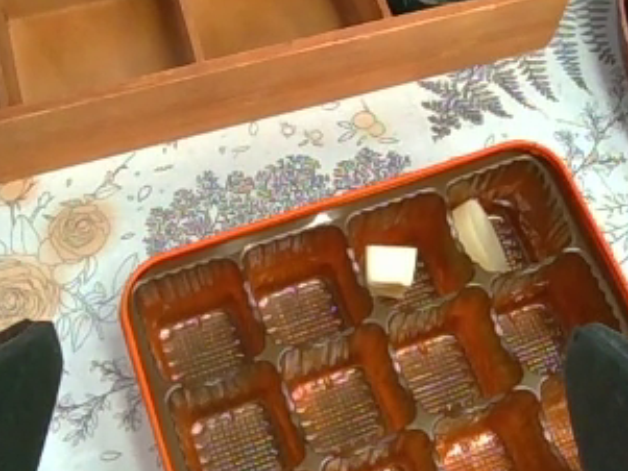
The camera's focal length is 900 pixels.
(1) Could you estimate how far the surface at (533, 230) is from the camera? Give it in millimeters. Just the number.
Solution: 381
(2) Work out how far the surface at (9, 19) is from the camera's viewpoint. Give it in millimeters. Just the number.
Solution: 438
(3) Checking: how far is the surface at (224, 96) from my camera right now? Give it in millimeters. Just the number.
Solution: 401
